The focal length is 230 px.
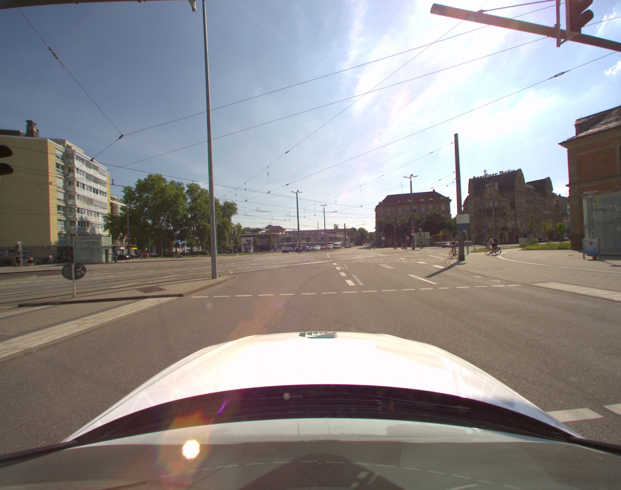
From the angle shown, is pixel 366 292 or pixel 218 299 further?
pixel 366 292

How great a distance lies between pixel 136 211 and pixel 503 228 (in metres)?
104

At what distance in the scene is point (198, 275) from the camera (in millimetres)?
13855

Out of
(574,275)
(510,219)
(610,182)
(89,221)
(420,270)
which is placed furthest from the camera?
(510,219)

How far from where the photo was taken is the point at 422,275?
464 inches

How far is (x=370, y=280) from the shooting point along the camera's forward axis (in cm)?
1029

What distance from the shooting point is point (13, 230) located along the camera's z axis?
1622 inches

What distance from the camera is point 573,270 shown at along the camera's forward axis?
10.5 meters

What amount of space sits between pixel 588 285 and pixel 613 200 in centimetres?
1408

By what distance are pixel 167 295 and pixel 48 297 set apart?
4.95 metres

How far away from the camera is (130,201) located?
5369 centimetres

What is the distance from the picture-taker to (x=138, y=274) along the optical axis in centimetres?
1595

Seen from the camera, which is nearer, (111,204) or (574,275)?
(574,275)

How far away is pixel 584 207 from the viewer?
1690cm

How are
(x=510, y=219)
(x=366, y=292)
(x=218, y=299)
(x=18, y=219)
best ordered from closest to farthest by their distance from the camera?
(x=218, y=299) → (x=366, y=292) → (x=18, y=219) → (x=510, y=219)

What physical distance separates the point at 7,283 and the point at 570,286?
88.0ft

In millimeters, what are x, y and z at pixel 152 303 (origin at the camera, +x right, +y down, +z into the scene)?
(-4646, 1685, 6672)

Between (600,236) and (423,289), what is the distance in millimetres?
18344

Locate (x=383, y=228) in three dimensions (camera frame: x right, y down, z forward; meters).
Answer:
(21.09, -4.55, 71.80)

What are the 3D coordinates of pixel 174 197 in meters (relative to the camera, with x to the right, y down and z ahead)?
(-32.16, -10.36, 53.21)

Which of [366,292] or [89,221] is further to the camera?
[89,221]

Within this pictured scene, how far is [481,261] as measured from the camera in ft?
55.3

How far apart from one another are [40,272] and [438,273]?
3530cm
